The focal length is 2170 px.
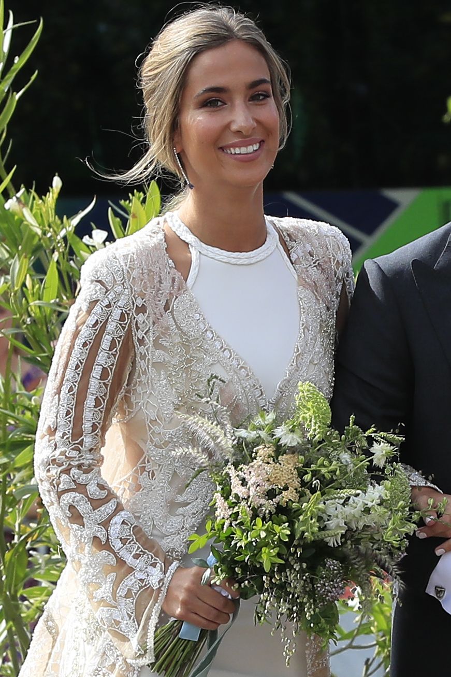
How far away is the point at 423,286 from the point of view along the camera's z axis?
458cm

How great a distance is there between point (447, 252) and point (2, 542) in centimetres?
172

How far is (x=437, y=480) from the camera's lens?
14.9 feet

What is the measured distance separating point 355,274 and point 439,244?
8.00ft

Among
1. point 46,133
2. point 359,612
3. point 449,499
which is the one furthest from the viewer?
point 46,133

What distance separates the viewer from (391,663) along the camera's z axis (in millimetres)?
4875

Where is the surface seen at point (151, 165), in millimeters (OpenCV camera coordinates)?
(-172, -402, 5027)

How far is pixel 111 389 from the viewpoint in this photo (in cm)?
446

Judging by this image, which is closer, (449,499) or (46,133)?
(449,499)

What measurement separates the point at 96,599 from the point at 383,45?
8997 mm

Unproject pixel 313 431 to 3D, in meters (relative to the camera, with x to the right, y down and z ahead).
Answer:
(0.16, 0.17, 3.94)

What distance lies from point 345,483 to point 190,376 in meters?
0.75

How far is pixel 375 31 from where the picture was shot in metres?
13.0

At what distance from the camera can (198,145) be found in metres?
4.61

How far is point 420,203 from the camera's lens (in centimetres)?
1341

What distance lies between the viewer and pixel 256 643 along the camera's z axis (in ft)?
15.4

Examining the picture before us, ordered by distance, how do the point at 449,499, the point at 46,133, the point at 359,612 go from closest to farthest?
the point at 449,499, the point at 359,612, the point at 46,133

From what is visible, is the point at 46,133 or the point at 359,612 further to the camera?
the point at 46,133

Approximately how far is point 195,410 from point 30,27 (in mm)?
8588

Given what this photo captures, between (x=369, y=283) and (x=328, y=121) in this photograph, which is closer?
(x=369, y=283)

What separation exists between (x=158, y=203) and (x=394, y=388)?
5.47 feet

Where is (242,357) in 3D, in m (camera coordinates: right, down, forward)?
(0.04, 0.04, 4.61)

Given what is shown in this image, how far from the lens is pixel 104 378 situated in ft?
14.5
